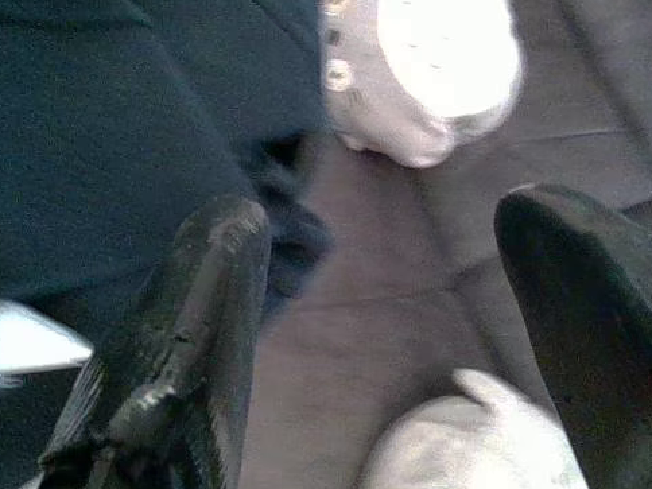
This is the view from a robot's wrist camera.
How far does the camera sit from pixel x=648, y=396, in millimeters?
~64 millimeters
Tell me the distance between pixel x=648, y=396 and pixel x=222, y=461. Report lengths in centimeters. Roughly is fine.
~5 centimeters
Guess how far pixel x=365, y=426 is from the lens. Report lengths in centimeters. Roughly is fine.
~58 centimeters
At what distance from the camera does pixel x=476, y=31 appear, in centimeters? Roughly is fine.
~67 centimeters
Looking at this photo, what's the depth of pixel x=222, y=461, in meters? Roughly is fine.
~0.07 meters
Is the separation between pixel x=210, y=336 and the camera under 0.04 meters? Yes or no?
No
